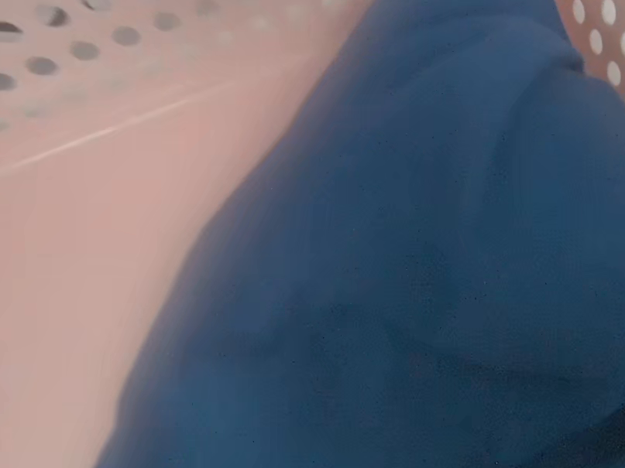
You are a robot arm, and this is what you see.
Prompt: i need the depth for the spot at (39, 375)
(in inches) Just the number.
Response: 8.5

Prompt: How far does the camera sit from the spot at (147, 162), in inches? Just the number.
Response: 9.2

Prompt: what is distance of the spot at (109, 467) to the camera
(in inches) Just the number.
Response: 6.9

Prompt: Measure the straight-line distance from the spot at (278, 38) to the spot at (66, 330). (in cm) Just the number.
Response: 13.8

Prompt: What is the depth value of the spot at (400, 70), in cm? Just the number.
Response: 16.5

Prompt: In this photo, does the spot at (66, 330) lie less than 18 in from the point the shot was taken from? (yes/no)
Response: yes

